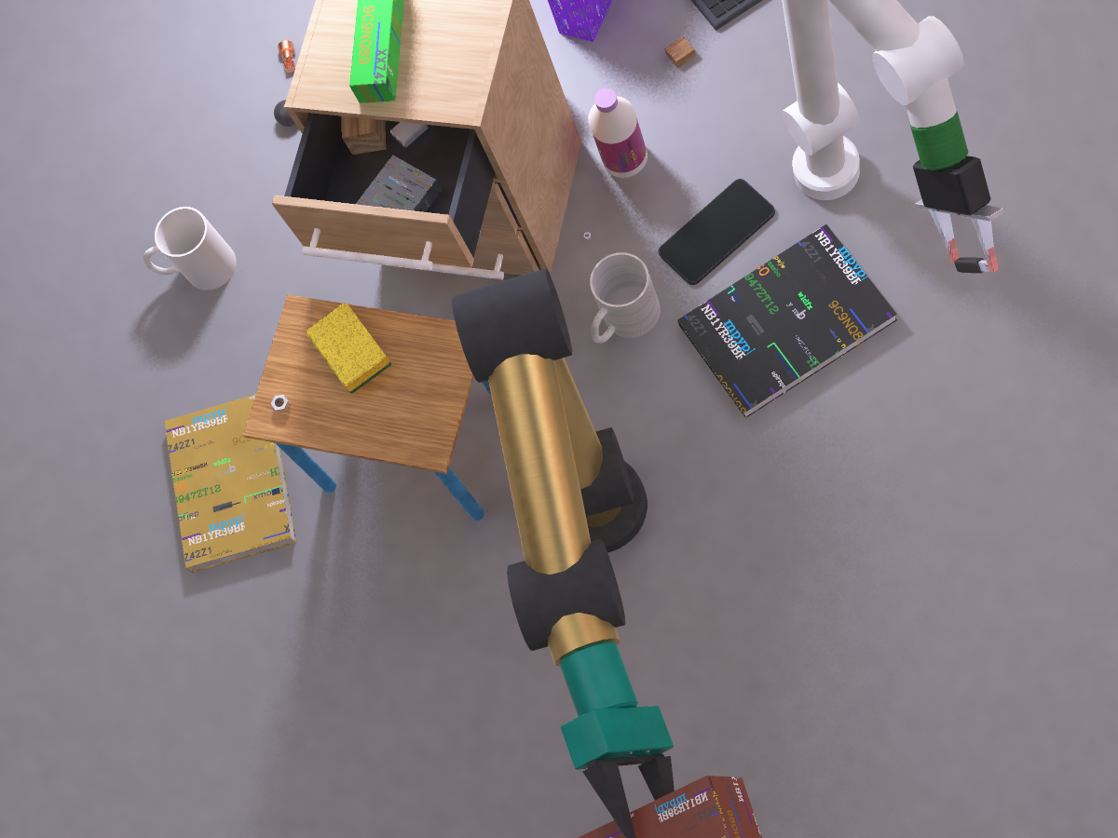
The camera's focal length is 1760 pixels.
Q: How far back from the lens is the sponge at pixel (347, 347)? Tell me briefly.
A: About 218 cm from the camera.
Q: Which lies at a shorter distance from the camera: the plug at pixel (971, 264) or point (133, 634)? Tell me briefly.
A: The plug at pixel (971, 264) is nearer the lens.
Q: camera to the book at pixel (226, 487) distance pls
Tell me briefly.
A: Close to 243 cm.
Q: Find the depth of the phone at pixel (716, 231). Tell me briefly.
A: Roughly 244 cm.
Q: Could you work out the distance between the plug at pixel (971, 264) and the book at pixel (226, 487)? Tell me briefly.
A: roughly 105 cm
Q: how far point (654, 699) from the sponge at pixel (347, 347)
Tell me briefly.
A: It comes to 59 cm.
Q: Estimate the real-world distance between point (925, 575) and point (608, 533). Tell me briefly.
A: 41 cm or so.
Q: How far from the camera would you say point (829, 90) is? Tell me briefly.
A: 221 cm or so.
